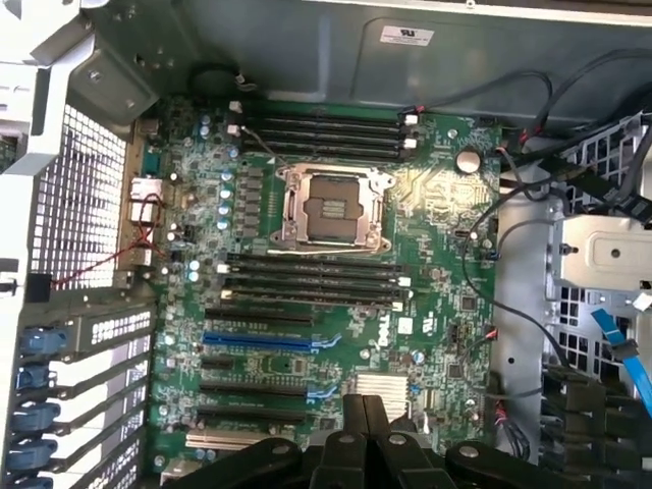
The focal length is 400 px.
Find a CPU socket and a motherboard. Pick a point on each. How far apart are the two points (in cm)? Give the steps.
CPU socket: at (333, 203), depth ≈ 34.2 cm
Motherboard: at (309, 284), depth ≈ 33.7 cm
Difference in the image plane ≈ 7.2 cm
Depth difference = 34.2 - 33.7 = 0.5 cm
Distance = sqrt(difference in the image plane^2 + depth difference^2) = sqrt(7.2^2 + 0.5^2) = 7.2 cm
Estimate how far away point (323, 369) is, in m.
0.337
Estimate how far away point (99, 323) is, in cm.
24.9
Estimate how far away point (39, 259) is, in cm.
21.9
